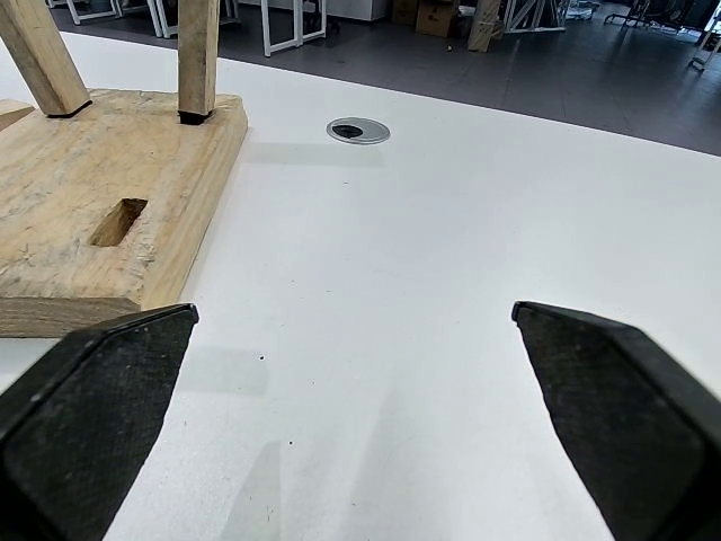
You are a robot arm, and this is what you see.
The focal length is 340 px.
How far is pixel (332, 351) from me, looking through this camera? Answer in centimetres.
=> I'd say 15.4 centimetres.
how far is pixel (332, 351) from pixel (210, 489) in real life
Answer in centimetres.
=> It comes to 6.8 centimetres.
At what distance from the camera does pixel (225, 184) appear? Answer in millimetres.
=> Looks like 239 millimetres.
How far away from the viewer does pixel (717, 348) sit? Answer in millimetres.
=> Depth: 166 millimetres.
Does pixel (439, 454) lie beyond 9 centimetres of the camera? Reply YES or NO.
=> YES.
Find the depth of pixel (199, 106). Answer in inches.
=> Looks like 9.1 inches.
